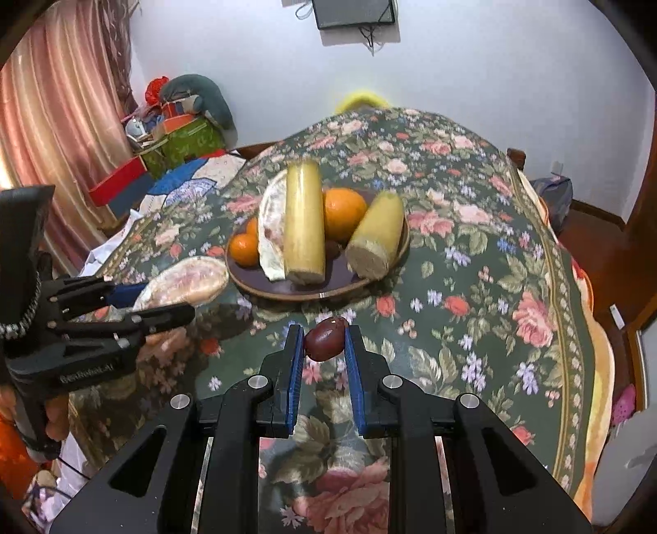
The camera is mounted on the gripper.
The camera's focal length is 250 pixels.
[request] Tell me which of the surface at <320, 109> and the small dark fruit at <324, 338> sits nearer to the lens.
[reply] the small dark fruit at <324, 338>
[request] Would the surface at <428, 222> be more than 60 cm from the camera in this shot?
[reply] no
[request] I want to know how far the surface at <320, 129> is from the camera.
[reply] 55.6 cm
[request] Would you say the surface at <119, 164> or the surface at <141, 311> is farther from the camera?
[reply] the surface at <119, 164>
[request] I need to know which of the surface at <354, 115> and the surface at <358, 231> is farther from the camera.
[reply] the surface at <354, 115>
